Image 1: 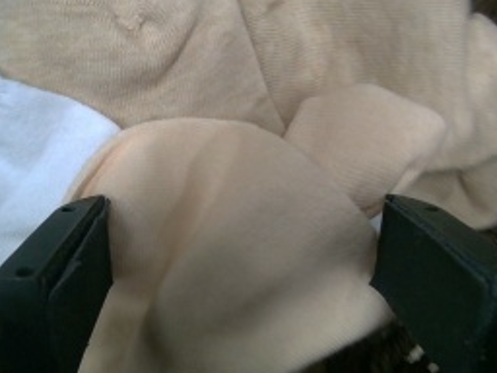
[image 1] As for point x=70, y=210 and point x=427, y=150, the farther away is point x=427, y=150.
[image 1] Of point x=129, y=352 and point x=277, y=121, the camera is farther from point x=277, y=121.
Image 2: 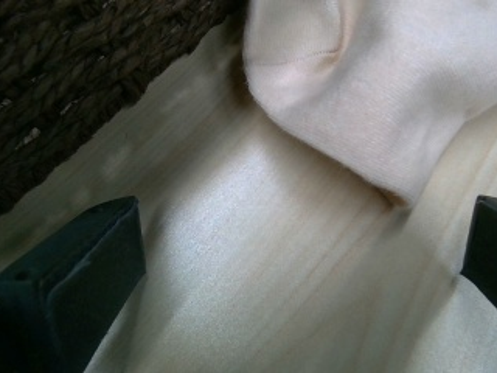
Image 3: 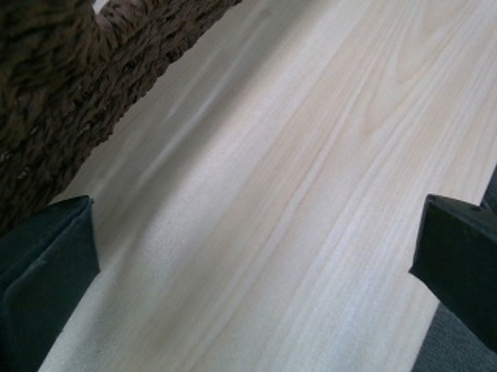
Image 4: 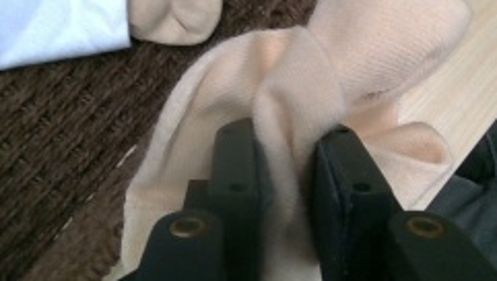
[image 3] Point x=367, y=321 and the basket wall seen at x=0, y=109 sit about sixteen centimetres from each other.
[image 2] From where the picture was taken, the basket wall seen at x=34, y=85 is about nine centimetres away.
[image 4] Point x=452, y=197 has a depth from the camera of forty-five centimetres.
